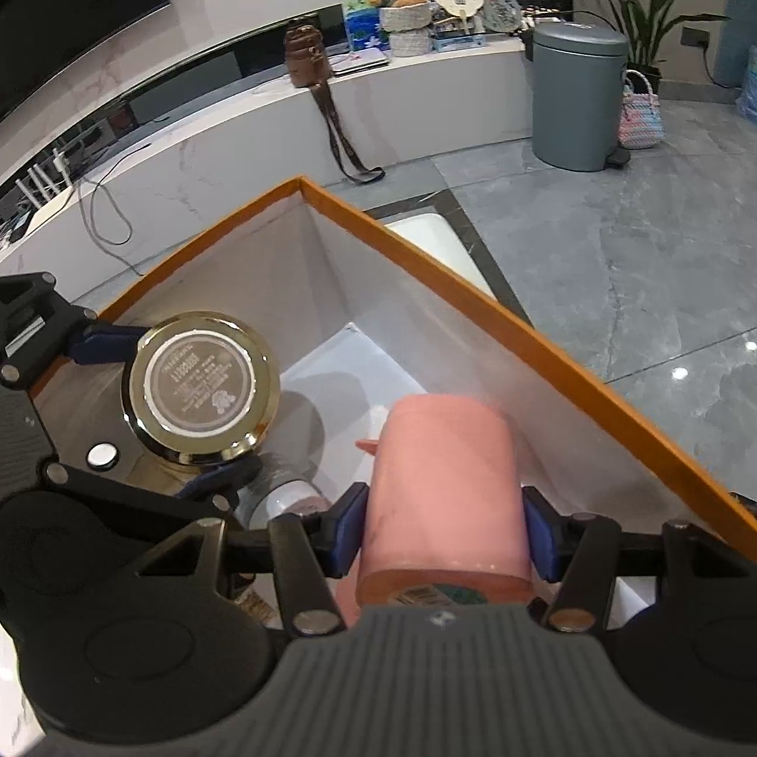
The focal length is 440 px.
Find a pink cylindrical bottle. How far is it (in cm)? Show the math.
Position in the image: (446, 488)
Endpoints: (368, 501), (521, 497)
Span in pixels = √((521 - 368)² + (501 - 497)²) = 153 px
Physical span ≈ 4.3 cm
Distance = focal length · physical span / span in pixels = 440 · 4.3 / 153 = 12.4 cm
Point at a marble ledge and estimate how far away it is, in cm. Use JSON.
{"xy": [423, 98], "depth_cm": 97.4}
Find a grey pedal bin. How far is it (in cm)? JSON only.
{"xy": [577, 94], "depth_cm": 85.2}
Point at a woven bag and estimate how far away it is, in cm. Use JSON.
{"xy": [641, 115], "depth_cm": 100.6}
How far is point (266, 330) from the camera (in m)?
0.232
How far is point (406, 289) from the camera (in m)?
0.179
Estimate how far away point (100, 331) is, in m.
0.141
